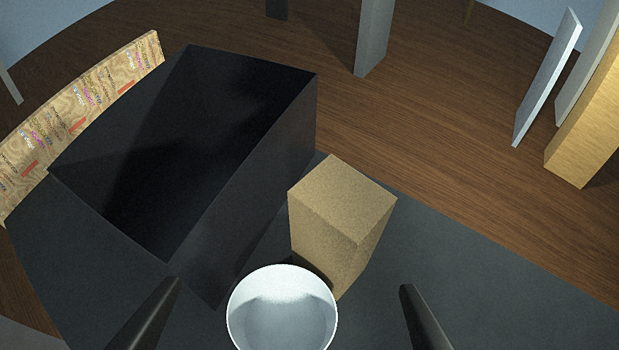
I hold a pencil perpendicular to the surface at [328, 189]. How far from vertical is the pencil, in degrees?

0

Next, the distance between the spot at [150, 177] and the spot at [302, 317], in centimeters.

37

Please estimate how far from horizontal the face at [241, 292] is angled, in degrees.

88

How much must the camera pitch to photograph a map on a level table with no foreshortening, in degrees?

38

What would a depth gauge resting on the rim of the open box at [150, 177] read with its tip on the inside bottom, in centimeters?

18

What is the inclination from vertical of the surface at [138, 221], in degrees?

90

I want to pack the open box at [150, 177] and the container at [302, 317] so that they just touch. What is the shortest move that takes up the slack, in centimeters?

3

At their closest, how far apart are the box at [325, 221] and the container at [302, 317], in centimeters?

1

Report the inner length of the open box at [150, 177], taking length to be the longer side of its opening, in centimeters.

32

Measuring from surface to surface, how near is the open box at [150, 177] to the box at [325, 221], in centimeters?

6

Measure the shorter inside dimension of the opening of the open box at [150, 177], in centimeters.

25

